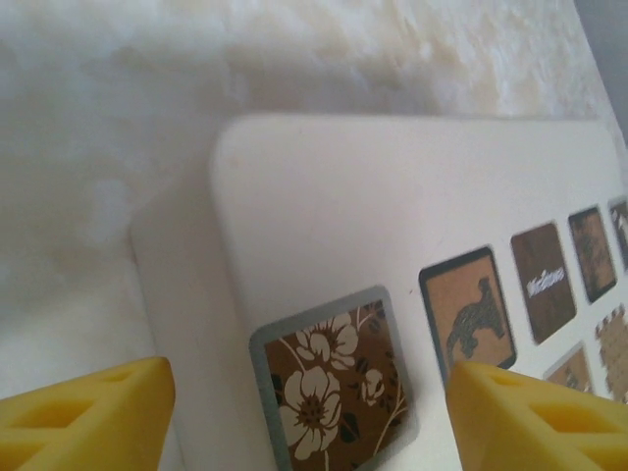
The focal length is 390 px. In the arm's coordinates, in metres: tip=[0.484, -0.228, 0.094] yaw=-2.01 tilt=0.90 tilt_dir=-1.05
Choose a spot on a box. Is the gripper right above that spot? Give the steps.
Box: pixel (392, 227)
Spot straight below the gripper: (310, 379)
Error right in the image ~ 0.016 m
Error up in the image ~ 0.037 m
Image right, in the arm's axes = (cos(yaw), sin(yaw)) = (cos(-2.01), sin(-2.01)) = (-0.425, -0.905)
Image up, in the arm's axes = (-sin(yaw), cos(yaw)) = (0.905, -0.425)
Move = error right * image right + error up * image up = 0.016 * (-0.425, -0.905) + 0.037 * (0.905, -0.425) = (0.027, -0.030) m
Goal = tip + move = (0.484, -0.228) + (0.027, -0.030) = (0.511, -0.258) m
Length of the move = sqrt(0.027**2 + (-0.030)**2) = 0.040 m
Lined up (within 0.02 m)? 0.040 >= 0.02, so no
